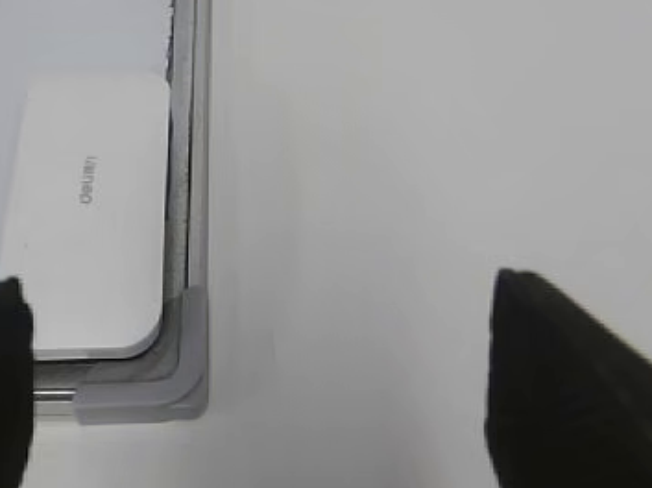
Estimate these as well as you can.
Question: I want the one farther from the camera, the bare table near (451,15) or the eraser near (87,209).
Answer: The bare table lies farther out.

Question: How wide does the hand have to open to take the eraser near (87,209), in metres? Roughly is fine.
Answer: About 0.06 m across.

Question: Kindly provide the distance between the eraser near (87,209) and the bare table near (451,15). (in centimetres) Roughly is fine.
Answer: It's about 22 cm.

